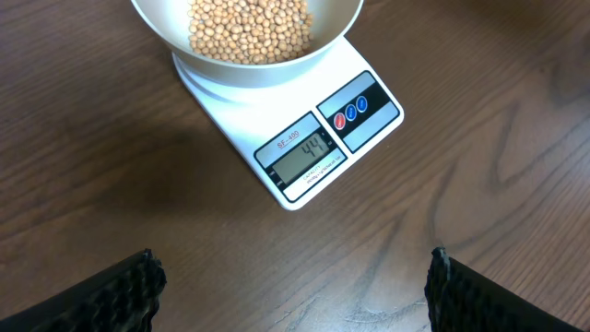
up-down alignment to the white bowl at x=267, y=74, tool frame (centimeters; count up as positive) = 3.9
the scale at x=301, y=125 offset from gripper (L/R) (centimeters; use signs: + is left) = -0.4
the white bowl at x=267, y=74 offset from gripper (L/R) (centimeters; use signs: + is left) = 1.9
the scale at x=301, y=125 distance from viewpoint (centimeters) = 27.0
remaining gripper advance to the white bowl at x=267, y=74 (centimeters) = 13.6
